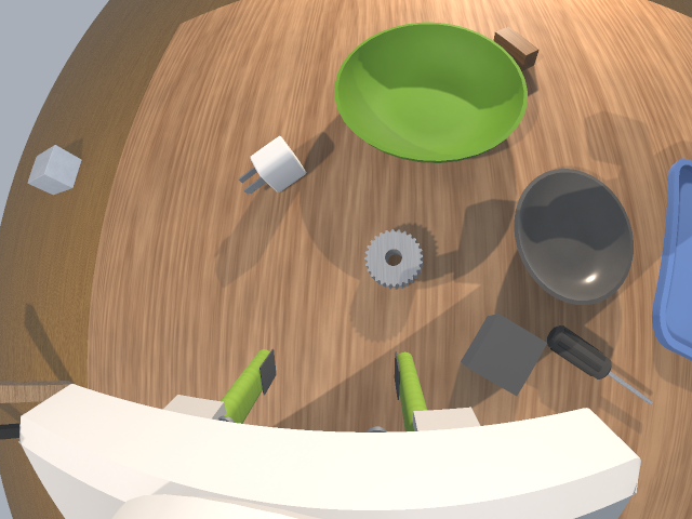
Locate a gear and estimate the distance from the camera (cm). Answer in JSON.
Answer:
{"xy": [389, 249], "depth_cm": 21.7}

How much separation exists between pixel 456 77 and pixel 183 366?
354 millimetres

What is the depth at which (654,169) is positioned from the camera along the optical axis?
0.190 meters

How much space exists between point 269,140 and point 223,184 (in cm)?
6.0

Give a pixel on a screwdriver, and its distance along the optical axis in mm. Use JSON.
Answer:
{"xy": [585, 356], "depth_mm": 168}

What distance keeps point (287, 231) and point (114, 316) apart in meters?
0.225

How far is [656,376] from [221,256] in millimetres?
379

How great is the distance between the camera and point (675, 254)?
17.0cm

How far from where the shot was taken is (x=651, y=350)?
16.5 cm

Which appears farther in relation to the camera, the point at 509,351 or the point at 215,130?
the point at 215,130

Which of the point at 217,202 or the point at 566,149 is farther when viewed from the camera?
the point at 217,202

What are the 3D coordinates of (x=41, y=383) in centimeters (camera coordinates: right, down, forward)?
(-172.2, 68.7, 116.5)

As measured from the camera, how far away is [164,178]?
1.009 ft

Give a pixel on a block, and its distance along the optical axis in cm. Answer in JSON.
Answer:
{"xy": [504, 353], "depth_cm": 16.7}

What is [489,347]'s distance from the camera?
6.68 inches

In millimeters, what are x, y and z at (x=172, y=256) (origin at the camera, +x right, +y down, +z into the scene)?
(-166, -3, 281)

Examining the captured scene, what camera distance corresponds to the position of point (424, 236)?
0.229 m

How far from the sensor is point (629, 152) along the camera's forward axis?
0.199 m

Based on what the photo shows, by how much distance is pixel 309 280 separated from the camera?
0.243 meters

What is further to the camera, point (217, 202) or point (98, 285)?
point (98, 285)

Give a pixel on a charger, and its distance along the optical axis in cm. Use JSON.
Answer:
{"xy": [274, 167], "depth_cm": 23.1}

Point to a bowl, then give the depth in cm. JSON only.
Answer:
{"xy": [573, 236], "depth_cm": 19.8}
